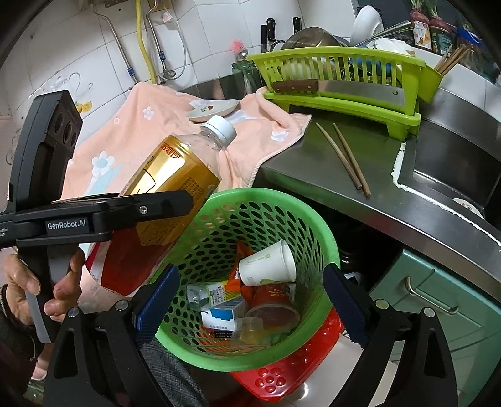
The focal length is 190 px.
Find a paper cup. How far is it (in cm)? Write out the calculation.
Pixel: (269, 266)
Endpoints: (238, 265), (294, 260)
Size in the image = √((294 - 238)² + (265 - 260)²) = 56 px
Actual size ≈ 9.7 cm
Depth = focal length · actual size / size in the image = 190 · 9.7 / 56 = 32.9 cm
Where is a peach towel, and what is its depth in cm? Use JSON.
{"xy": [150, 125], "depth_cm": 54.6}
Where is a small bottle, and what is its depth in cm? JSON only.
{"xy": [206, 291], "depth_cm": 29.6}
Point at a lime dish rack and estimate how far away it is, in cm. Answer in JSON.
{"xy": [338, 78], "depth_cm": 28.6}
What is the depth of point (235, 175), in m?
0.338
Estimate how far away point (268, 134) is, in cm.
35.7
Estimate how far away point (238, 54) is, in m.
0.517
